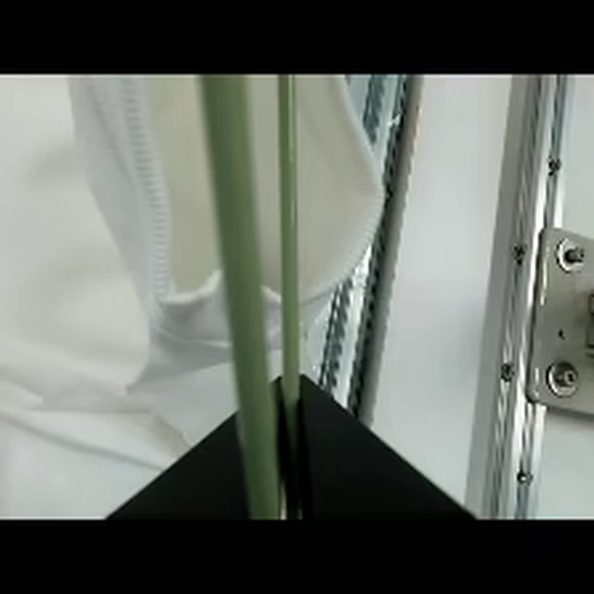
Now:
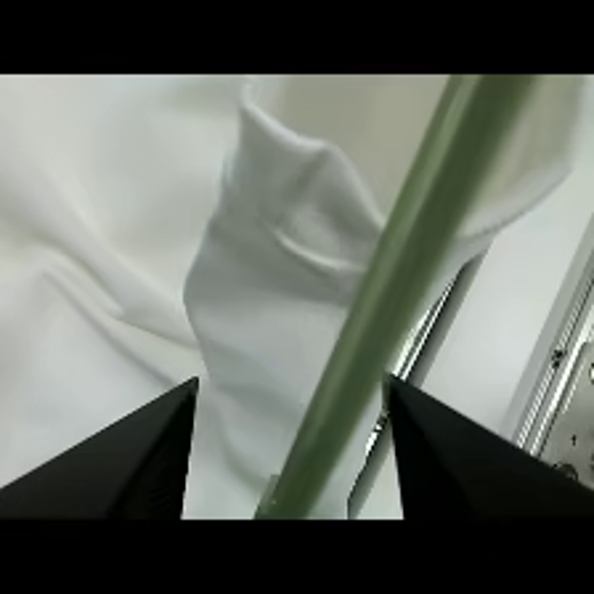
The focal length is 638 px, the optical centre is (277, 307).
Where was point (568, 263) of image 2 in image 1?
[497, 152]
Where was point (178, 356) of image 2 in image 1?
[121, 420]
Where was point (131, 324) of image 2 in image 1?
[58, 409]
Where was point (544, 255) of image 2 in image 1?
[470, 154]
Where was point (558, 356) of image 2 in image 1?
[518, 254]
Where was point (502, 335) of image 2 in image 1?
[454, 255]
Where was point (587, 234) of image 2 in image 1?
[506, 114]
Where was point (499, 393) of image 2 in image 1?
[472, 315]
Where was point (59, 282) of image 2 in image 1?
out of view
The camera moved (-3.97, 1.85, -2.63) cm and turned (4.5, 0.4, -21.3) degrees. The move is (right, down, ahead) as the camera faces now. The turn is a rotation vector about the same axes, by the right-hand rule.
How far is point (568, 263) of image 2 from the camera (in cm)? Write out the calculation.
Same point in image 1: (497, 152)
Lens distortion: small
Without the rotation = (497, 152) rotated by (-4.5, -0.4, 21.3) degrees = (521, 291)
Disparity in x = 521 - 568 = -47 px
Pixels from centre = 521 - 277 = 244 px
Depth = (focal length * move right - pixels from centre * move ahead) / disparity = (638 * (-3.97) - 244 * (-2.63)) / (-47) = (-2532.86 - (-641.72)) / (-47) = -1891.14 / (-47) = 40.2 cm
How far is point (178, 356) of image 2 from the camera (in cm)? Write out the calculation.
Same point in image 1: (121, 420)
Lens distortion: small
Without the rotation = (121, 420) rotated by (-4.5, -0.4, 21.3) degrees = (74, 405)
Disparity in x = 74 - 178 = -104 px
Pixels from centre = 74 - 277 = -203 px
Depth = (focal length * move right - pixels from centre * move ahead) / disparity = (638 * (-3.97) - (-203) * (-2.63)) / (-104) = (-2532.86 - 533.89) / (-104) = -3066.75 / (-104) = 29.5 cm
